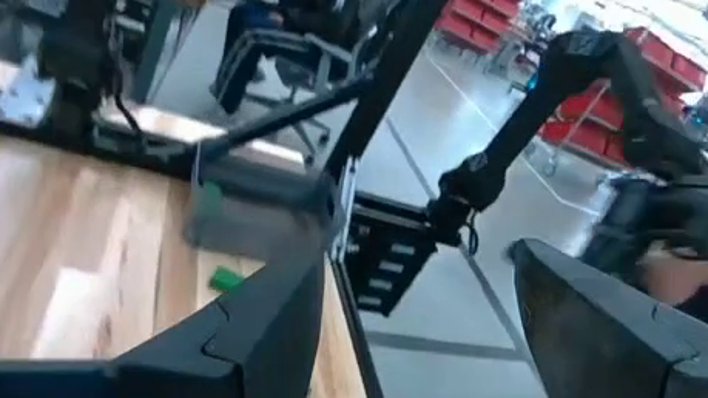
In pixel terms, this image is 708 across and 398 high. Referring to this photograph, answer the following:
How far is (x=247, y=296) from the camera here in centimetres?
7.8

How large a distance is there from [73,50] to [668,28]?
525.3 cm

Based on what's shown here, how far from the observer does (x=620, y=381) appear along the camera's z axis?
6.8cm

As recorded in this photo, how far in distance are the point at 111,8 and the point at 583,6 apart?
547.6 cm

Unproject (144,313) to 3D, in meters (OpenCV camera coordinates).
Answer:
(-0.207, 0.113, 0.509)

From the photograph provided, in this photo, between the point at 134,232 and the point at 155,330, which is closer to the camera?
the point at 155,330

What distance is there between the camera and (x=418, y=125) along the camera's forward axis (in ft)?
13.898

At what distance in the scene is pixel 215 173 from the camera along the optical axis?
2.253 feet

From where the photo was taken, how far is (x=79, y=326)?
0.467 metres

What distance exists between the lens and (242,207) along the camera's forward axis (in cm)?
71.5

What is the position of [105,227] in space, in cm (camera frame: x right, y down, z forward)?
(-27.8, 3.1, 57.6)

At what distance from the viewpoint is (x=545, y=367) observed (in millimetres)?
91

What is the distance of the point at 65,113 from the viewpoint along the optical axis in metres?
0.638

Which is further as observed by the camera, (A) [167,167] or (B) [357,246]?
(B) [357,246]

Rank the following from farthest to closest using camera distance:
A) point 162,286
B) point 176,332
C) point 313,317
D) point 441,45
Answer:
point 441,45 > point 162,286 > point 313,317 > point 176,332

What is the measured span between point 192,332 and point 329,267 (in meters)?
0.638

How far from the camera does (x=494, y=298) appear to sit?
2589 millimetres

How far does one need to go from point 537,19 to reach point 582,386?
5.937 meters

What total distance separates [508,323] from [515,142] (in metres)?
1.898

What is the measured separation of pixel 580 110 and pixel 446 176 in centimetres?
404.1

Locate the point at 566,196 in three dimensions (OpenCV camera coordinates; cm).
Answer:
(195.3, -2.2, 448.3)

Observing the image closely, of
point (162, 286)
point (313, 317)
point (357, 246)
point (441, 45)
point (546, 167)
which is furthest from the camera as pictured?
point (441, 45)
